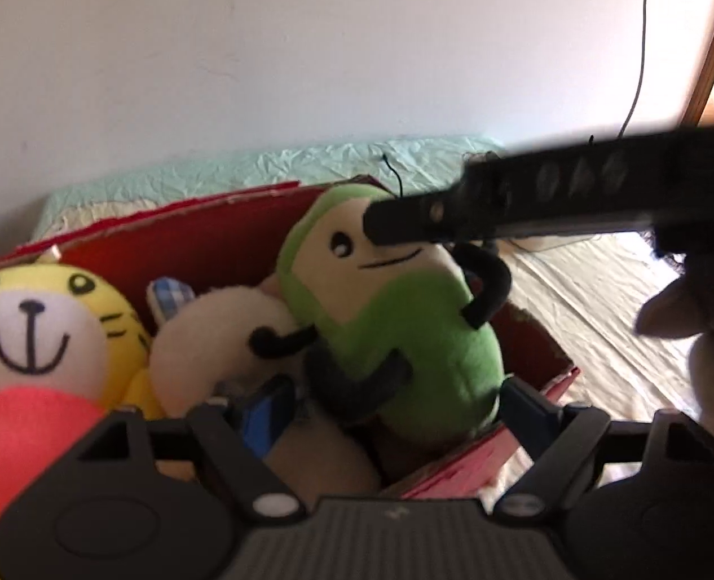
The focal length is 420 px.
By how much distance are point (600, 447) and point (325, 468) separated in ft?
0.36

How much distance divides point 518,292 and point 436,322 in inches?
12.26

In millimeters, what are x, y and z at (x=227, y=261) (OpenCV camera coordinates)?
(-84, -18, 264)

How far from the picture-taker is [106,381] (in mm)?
160

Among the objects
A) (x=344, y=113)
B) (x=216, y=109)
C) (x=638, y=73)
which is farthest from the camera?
(x=638, y=73)

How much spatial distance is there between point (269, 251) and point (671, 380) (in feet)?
1.34

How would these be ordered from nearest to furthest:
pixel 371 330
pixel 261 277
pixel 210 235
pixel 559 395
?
pixel 371 330
pixel 559 395
pixel 210 235
pixel 261 277

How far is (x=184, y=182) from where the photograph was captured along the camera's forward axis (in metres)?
0.51

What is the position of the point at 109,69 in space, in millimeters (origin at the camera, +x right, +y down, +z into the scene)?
(-324, -273, 412)

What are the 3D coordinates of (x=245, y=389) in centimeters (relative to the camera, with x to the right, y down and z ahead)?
(-4.4, 3.9, 15.7)

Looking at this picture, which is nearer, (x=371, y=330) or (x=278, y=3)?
(x=371, y=330)

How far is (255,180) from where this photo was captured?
20.74 inches

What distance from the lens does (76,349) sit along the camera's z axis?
15.2 cm

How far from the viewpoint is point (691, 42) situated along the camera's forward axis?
31.64 inches

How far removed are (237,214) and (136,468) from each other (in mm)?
202

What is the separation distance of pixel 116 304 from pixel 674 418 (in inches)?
8.93

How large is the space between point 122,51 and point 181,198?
216mm

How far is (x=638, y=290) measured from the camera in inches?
17.88

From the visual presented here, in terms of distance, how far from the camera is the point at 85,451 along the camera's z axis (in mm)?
71

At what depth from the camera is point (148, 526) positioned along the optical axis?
0.05 metres

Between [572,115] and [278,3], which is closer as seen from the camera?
[278,3]

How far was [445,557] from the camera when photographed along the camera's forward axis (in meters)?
0.05

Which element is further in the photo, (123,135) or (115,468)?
(123,135)
